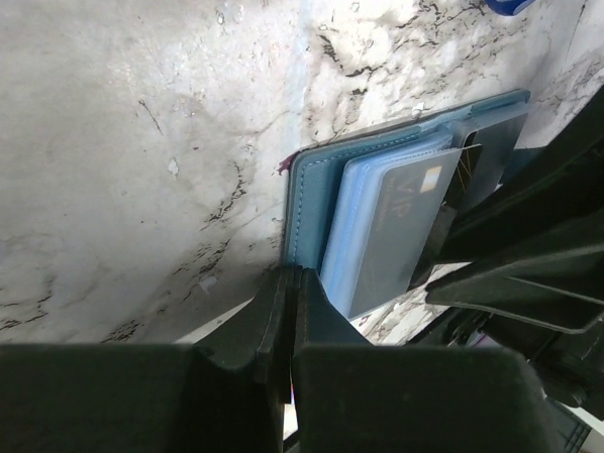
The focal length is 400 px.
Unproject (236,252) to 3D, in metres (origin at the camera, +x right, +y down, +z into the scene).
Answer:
(-0.021, 0.008, 0.129)

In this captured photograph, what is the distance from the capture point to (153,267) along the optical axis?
110mm

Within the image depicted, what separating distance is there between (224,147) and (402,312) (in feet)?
0.693

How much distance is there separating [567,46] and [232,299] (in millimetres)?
228

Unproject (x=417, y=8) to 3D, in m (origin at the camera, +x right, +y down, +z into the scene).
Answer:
(0.036, -0.068, 0.122)

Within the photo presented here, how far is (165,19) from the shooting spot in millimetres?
78

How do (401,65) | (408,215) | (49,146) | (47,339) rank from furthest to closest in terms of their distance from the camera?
(408,215)
(401,65)
(47,339)
(49,146)

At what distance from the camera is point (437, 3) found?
0.127 m

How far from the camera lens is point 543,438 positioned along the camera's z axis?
28 millimetres

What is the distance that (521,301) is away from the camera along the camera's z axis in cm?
18.9

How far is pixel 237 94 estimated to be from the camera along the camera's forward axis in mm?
98

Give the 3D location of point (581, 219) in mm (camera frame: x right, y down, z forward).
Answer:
(117, -3, 160)

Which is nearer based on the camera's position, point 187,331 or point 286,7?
point 286,7

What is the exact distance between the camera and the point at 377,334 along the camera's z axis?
0.878ft

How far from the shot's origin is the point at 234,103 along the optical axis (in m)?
0.099

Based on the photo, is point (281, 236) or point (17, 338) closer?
point (17, 338)

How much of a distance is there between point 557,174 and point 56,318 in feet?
0.647

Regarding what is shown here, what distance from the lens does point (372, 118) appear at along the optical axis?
137mm

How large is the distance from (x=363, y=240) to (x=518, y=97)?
0.121 m

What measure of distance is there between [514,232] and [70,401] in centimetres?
19.9

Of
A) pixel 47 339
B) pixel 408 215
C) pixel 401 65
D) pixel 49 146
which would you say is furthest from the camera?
pixel 408 215

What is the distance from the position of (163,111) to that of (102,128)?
0.013m
